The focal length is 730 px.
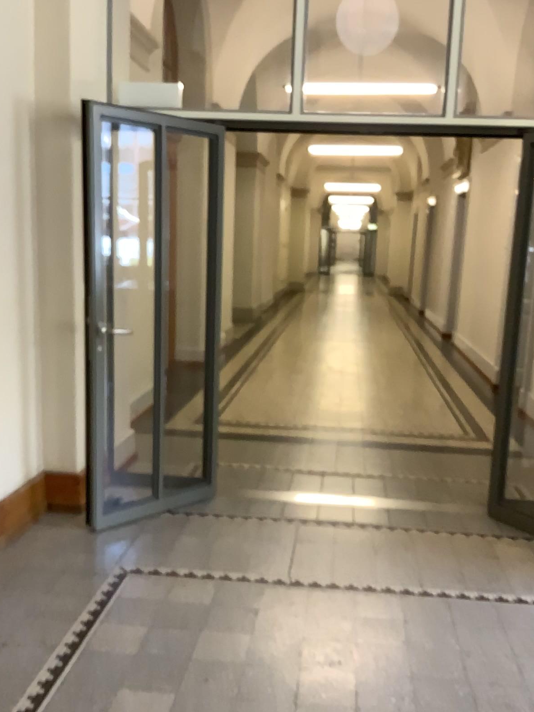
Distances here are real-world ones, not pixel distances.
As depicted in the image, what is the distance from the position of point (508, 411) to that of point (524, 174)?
1.29 metres

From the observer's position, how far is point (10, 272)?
360cm

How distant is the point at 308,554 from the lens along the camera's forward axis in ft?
11.7

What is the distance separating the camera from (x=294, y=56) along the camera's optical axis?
4045 millimetres

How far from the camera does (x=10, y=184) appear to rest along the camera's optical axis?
11.7 ft

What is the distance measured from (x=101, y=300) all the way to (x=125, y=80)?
169 centimetres

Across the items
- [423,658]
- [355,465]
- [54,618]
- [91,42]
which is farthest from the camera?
[355,465]

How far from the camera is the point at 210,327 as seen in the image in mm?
4312

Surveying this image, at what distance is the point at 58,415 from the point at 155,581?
1172mm

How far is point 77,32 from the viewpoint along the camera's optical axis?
12.2 ft

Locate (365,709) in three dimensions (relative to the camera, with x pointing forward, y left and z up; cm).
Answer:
(240, -33, -117)

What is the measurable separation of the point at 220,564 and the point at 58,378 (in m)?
1.34

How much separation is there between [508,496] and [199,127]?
2.74 meters

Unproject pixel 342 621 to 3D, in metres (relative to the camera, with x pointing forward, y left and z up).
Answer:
(2.93, -0.30, -1.07)

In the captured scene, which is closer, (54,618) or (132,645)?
(132,645)

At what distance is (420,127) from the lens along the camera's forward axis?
3.98 metres

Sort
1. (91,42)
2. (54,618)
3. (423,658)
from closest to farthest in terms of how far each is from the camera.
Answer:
(423,658), (54,618), (91,42)

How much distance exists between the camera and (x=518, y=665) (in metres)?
2.67

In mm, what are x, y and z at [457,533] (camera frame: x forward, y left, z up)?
(3877, -1015, -948)

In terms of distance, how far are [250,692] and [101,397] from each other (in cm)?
167

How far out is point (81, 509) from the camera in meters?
3.89

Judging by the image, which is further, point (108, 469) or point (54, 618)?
point (108, 469)
